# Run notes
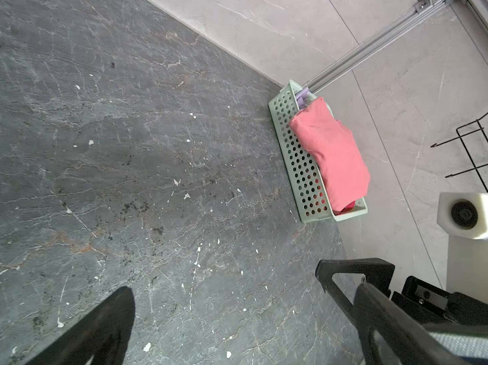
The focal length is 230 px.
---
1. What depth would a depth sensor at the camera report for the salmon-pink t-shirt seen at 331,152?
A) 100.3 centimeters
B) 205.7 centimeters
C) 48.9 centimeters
C
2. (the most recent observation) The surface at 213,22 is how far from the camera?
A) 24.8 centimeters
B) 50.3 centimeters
B
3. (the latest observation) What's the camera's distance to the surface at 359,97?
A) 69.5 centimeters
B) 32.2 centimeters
A
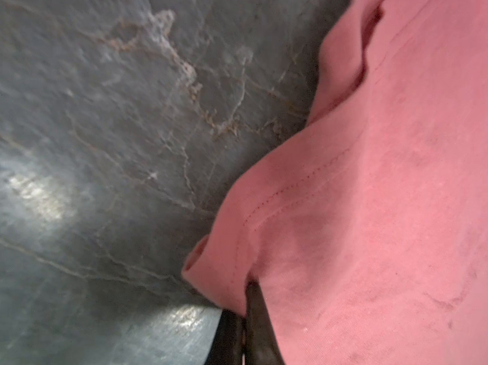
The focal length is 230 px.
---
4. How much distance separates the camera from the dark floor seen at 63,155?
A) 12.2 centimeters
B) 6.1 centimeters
B
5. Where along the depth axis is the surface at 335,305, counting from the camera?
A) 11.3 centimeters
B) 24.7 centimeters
A
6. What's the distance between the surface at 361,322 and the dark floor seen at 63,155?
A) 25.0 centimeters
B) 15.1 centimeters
B
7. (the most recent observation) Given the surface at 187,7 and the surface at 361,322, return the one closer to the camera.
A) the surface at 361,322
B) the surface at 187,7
B
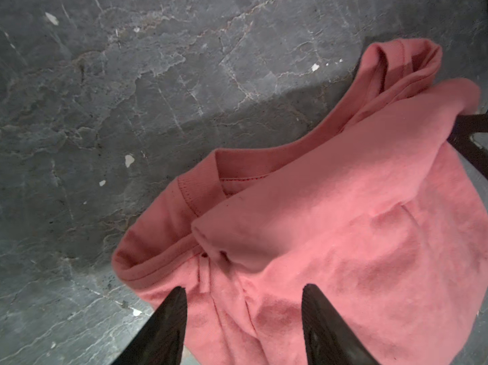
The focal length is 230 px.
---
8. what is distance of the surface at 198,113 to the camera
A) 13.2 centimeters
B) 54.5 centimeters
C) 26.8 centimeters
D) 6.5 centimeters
A
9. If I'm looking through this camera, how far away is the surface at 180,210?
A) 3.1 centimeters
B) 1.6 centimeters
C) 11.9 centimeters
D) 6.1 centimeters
C
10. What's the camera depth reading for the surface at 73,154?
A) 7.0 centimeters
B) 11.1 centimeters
B
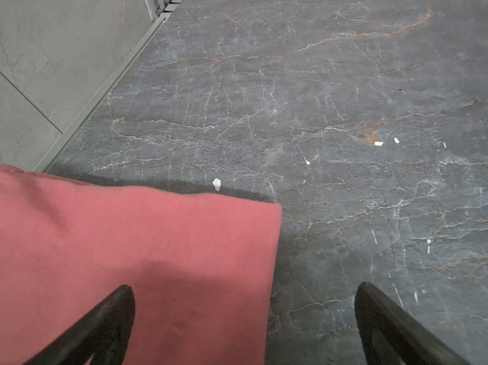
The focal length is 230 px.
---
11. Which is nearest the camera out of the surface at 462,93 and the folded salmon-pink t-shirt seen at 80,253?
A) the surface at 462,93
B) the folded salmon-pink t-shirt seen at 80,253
B
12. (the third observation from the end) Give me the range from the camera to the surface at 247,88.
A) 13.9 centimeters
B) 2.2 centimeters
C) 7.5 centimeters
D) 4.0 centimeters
C
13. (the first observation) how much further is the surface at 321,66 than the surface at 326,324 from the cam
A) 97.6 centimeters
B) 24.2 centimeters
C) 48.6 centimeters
B
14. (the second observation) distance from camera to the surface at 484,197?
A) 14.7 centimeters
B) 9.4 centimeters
A
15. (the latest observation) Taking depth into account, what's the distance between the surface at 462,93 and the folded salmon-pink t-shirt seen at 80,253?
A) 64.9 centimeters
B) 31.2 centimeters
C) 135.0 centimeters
B
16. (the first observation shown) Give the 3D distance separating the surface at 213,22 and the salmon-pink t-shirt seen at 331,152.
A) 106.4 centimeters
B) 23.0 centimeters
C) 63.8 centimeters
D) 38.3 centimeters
D
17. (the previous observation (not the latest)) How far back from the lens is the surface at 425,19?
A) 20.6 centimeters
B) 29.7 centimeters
A
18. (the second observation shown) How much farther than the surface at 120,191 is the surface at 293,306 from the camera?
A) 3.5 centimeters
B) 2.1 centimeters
A
